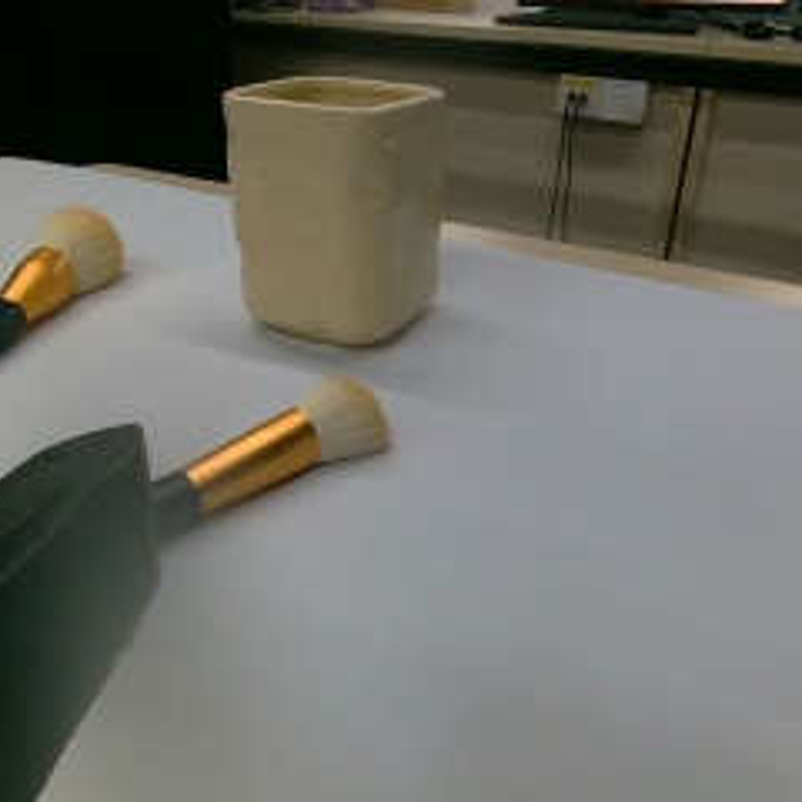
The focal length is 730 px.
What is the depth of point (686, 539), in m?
0.235
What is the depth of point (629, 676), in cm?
18.8
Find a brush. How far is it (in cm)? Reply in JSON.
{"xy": [68, 265], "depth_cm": 37.2}
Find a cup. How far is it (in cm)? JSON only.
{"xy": [335, 138], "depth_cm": 28.9}
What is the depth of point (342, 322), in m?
0.331
